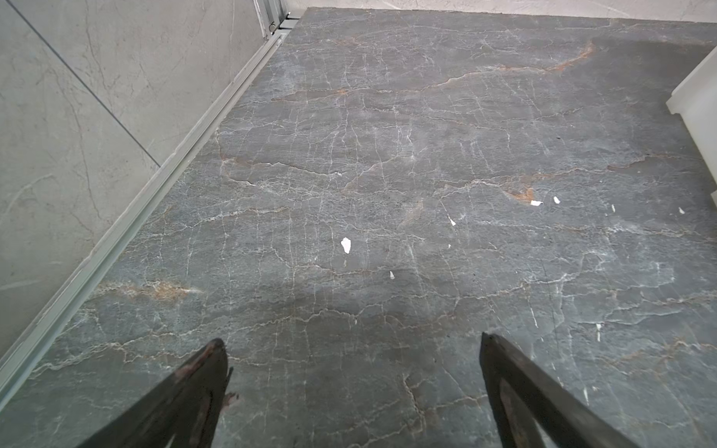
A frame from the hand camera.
the surface at column 228, row 86 compared to the surface at column 313, row 110, nearer: The surface at column 313, row 110
more distant of the surface at column 374, row 439 / the surface at column 218, row 55: The surface at column 218, row 55
the surface at column 285, row 126 range from camera: 23 centimeters
